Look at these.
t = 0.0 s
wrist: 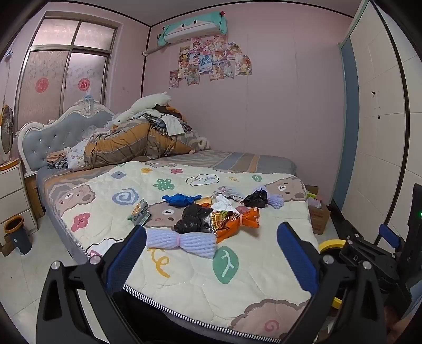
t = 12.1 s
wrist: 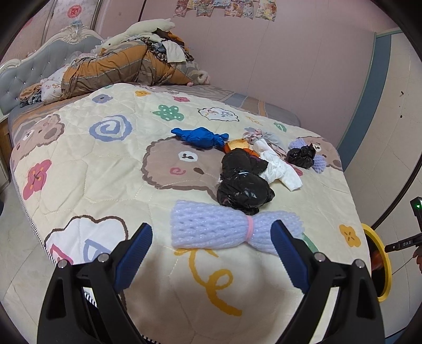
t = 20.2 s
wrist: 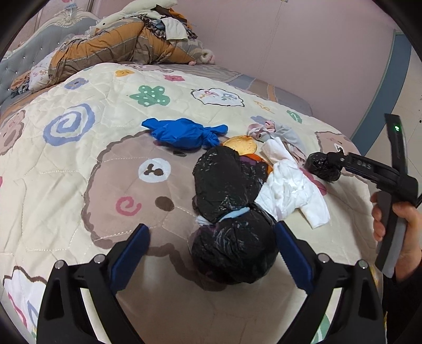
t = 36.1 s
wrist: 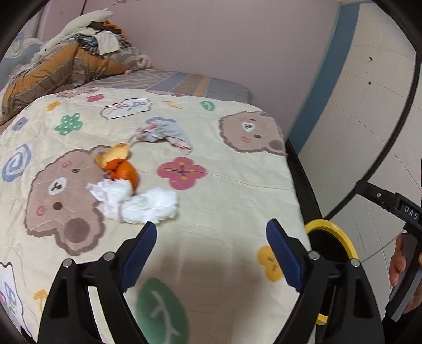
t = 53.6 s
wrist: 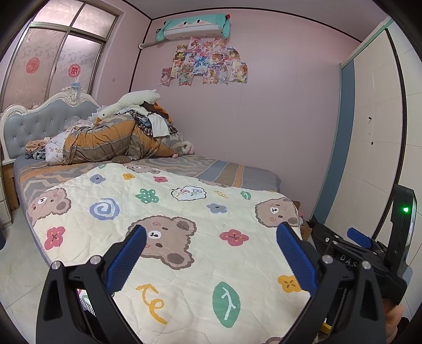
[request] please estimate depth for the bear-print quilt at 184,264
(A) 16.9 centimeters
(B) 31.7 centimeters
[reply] (B)
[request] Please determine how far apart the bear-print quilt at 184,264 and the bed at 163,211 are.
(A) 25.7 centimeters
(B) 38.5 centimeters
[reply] (A)
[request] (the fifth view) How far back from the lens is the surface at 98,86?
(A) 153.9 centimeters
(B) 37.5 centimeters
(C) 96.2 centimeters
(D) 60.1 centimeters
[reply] (A)
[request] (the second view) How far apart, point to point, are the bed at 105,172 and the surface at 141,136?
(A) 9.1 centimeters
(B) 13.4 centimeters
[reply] (B)
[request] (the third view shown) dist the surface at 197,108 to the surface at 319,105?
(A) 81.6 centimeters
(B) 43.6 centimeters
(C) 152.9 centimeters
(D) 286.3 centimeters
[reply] (C)
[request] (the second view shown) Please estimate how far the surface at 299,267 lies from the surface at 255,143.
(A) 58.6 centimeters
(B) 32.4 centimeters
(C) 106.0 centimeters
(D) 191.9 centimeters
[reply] (B)
